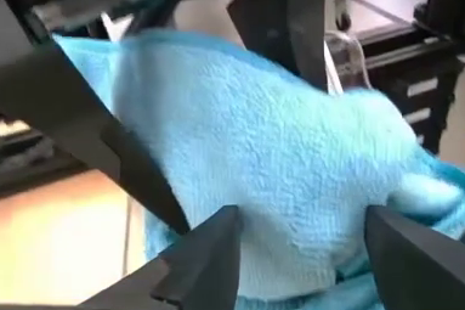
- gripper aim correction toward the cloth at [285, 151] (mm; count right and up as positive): [-5, 21]
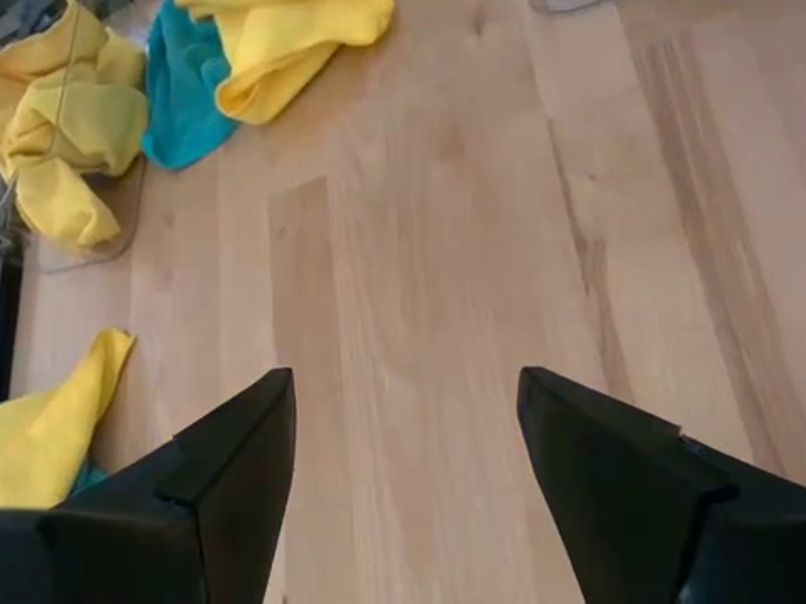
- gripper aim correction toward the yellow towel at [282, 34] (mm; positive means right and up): [-60, 103]
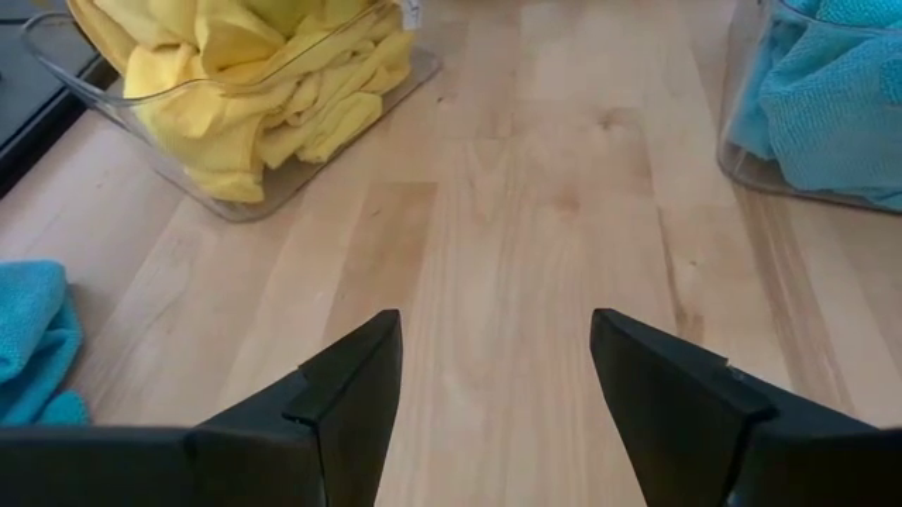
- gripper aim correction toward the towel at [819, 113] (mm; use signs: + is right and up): [170, 46]
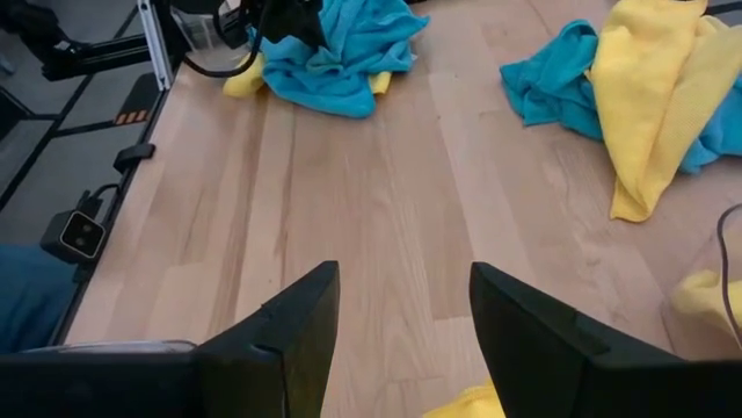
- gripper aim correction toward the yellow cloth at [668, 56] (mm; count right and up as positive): [276, 69]
